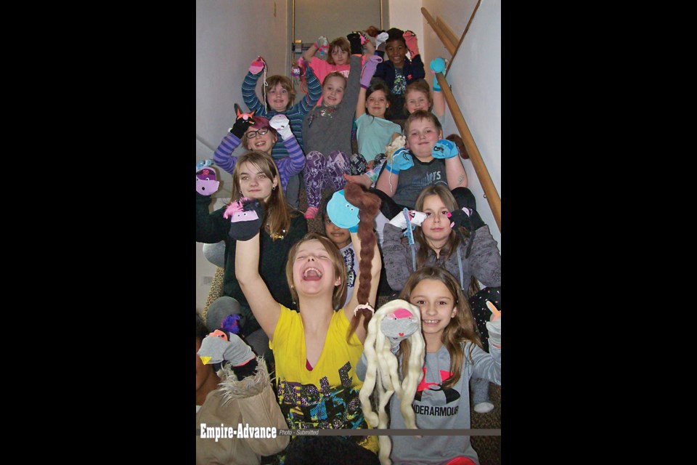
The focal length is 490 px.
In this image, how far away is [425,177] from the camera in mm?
1721

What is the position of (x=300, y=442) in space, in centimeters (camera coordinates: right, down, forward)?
(-16, 69, 160)

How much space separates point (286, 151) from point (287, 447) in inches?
40.5

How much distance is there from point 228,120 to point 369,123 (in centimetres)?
54

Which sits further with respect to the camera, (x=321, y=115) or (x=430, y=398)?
(x=321, y=115)

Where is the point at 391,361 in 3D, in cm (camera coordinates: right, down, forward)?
(14, 42, 159)

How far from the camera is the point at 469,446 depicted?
157 centimetres

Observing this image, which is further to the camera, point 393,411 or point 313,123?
point 313,123

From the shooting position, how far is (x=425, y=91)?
1929 mm

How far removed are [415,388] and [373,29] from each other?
1.42 metres

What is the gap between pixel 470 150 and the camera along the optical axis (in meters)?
1.69

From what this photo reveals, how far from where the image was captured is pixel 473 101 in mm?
1751

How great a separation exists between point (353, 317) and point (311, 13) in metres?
1.32

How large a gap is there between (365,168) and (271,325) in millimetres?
649

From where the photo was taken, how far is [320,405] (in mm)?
1607

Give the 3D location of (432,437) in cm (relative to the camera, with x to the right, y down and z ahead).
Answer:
(27, 66, 158)

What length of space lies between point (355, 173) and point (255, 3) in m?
0.88

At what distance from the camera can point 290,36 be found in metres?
2.10

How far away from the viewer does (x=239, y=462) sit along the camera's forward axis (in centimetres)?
159

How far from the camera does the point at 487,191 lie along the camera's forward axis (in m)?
1.59

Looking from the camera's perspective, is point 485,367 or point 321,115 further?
point 321,115
